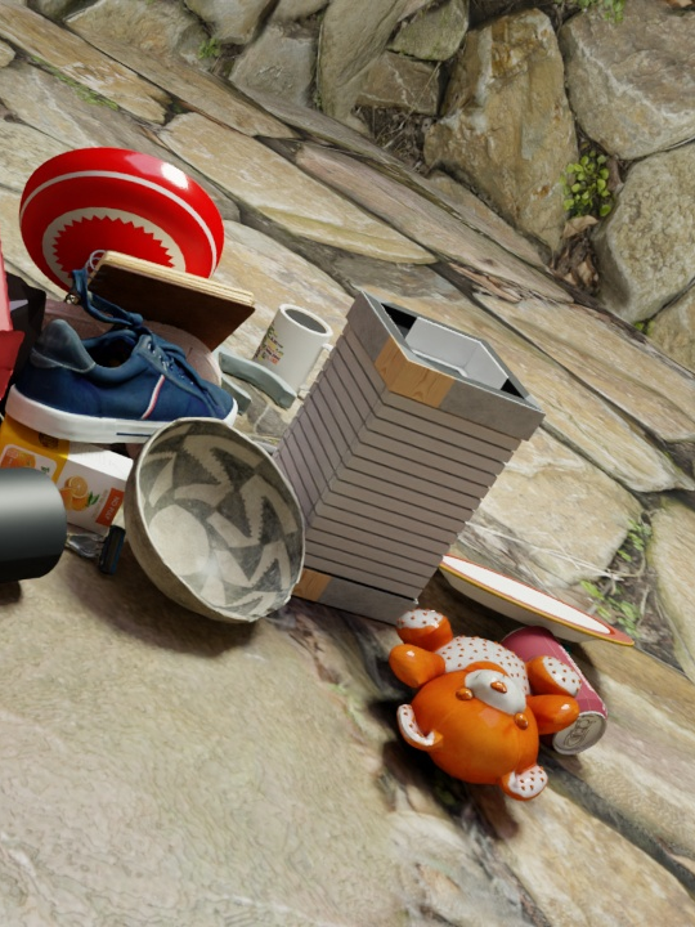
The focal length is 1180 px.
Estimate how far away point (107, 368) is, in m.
1.010
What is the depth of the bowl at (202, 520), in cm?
99.0
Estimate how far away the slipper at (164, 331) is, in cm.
119.5
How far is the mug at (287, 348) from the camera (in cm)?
148.9
